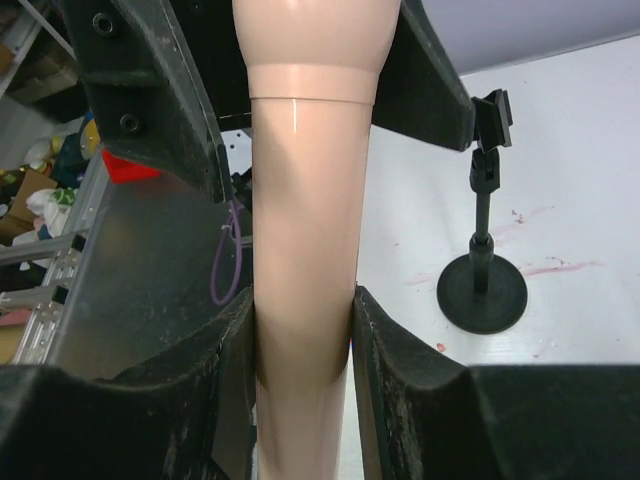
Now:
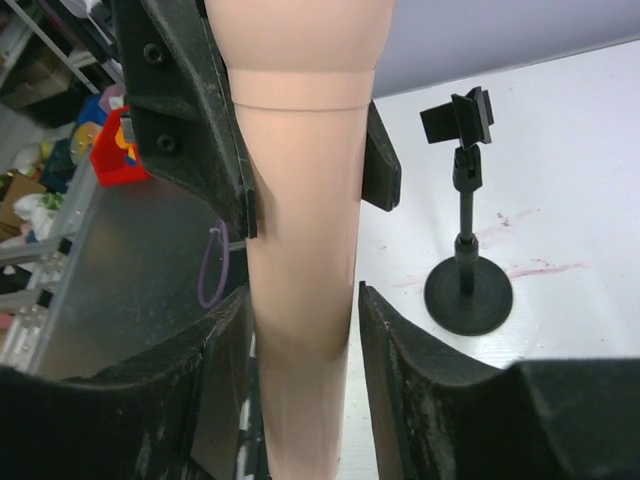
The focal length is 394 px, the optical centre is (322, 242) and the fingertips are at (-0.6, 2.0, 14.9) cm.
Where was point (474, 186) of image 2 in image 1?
[491, 188]
